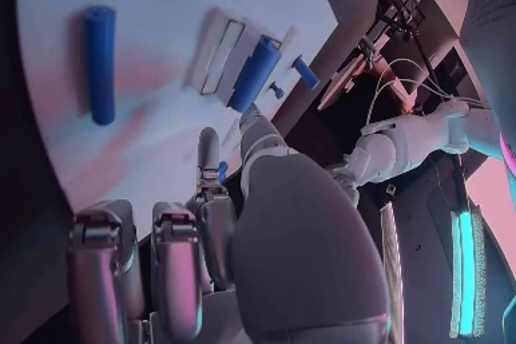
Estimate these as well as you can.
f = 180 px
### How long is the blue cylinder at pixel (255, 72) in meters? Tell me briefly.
Around 0.062 m long.

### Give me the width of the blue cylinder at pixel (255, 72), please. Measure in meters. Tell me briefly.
Approximately 0.023 m.

